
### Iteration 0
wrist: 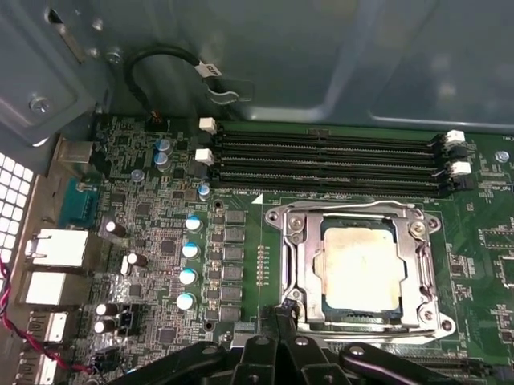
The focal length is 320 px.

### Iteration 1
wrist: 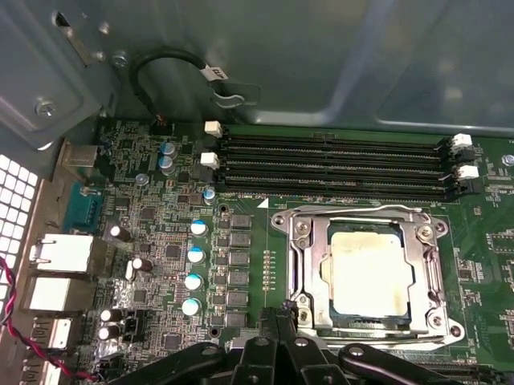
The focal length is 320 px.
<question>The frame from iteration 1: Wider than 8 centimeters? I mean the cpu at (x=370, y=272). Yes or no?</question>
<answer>No.</answer>
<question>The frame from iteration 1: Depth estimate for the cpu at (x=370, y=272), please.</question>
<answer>16.9 centimeters.</answer>
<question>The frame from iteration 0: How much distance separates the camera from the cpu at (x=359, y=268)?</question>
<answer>17.1 centimeters.</answer>
